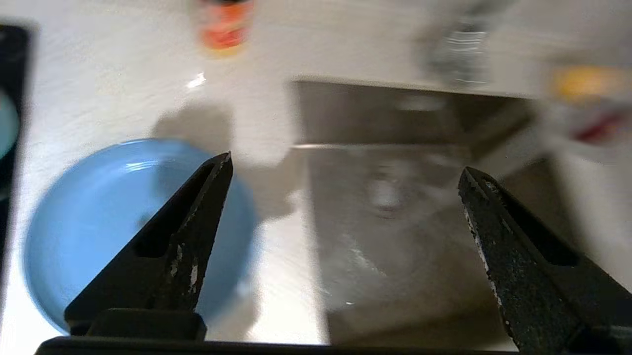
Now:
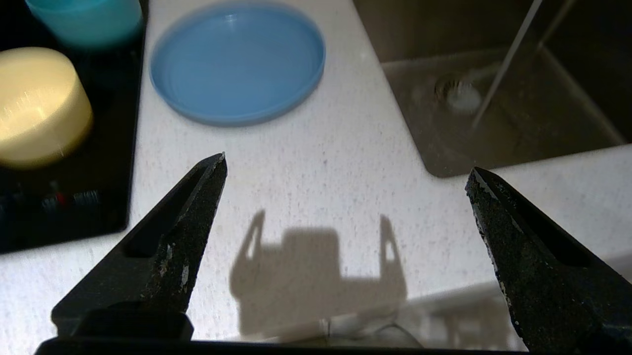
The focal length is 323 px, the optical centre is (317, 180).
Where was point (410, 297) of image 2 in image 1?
out of view
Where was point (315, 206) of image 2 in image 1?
out of view
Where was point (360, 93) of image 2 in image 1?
[296, 288]
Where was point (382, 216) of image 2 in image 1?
out of view
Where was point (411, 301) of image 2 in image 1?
out of view
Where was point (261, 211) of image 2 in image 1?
out of view
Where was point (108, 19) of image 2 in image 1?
out of view
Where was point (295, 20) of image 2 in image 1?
[240, 184]
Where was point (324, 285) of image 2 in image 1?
out of view
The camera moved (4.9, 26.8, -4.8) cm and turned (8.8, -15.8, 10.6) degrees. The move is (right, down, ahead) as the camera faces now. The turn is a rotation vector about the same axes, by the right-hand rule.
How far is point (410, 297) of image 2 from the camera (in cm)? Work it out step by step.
Match in image 1: out of view, so can't triangulate
Depth ≈ 26.3 cm
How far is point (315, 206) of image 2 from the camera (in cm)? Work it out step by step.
Match in image 1: out of view, so can't triangulate
Depth ≈ 30.1 cm
